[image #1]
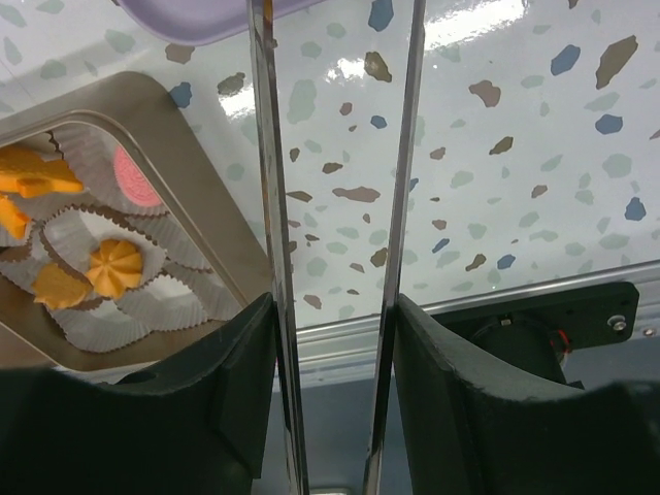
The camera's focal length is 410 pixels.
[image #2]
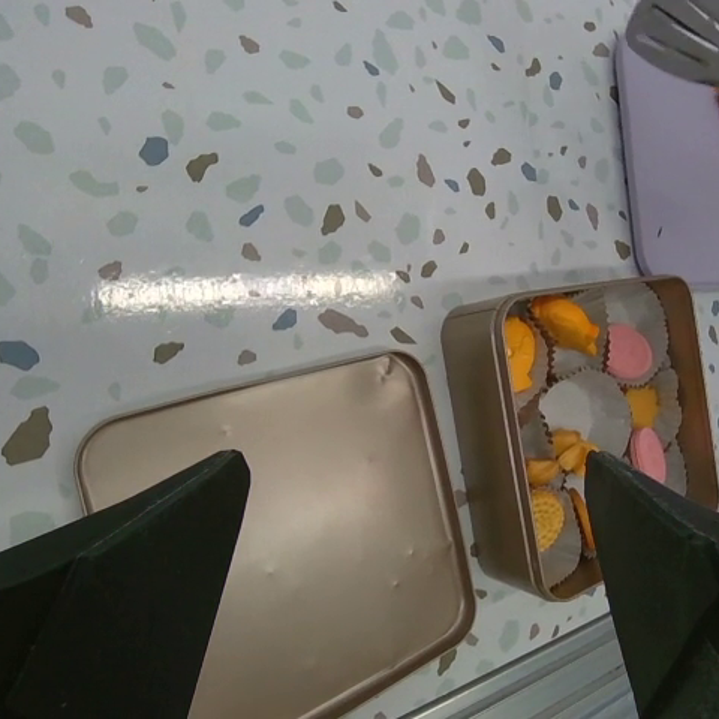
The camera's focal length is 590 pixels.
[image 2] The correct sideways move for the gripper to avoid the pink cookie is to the left.
